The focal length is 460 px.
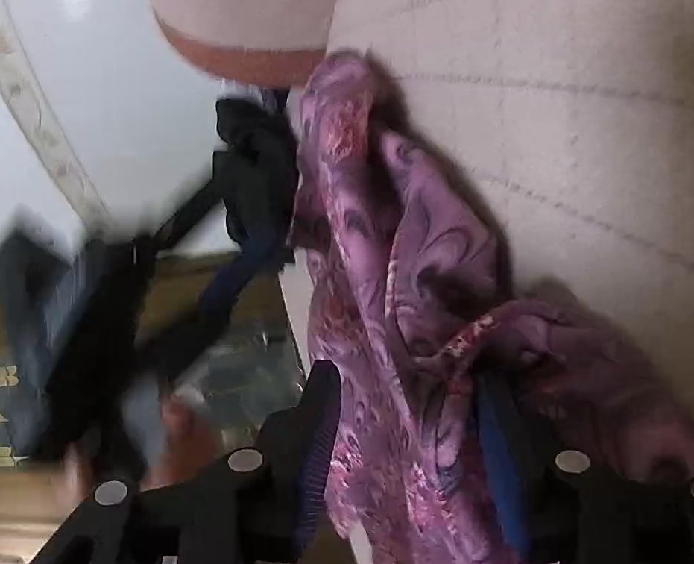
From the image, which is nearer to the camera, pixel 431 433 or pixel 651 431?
pixel 651 431

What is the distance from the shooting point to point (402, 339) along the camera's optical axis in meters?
0.13

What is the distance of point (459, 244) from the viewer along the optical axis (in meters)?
0.14

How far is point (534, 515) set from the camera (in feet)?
0.22

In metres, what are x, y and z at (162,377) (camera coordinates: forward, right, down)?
(0.232, -0.101, 0.052)

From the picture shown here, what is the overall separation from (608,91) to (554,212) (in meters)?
0.04

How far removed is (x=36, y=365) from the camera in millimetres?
152

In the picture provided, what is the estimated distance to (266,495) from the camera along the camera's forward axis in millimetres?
76

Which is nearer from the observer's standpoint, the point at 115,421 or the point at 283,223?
the point at 115,421

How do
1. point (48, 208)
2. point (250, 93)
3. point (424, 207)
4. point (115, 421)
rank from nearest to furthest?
point (424, 207), point (115, 421), point (250, 93), point (48, 208)

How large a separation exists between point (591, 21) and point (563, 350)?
3.03 inches

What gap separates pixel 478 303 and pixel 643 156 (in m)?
0.07

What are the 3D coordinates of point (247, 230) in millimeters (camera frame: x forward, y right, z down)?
(609, -137, -68)

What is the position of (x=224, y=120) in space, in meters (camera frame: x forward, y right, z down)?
(0.530, -0.156, -0.197)

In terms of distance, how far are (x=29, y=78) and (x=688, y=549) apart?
0.98 m

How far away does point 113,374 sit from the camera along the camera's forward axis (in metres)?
0.20

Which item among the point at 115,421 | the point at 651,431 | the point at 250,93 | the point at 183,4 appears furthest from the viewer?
the point at 250,93

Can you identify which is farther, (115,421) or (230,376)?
(230,376)

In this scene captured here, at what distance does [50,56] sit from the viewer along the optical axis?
2.016 ft

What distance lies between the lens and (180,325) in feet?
0.80

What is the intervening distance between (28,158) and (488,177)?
1.07 m

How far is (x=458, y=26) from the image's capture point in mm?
142
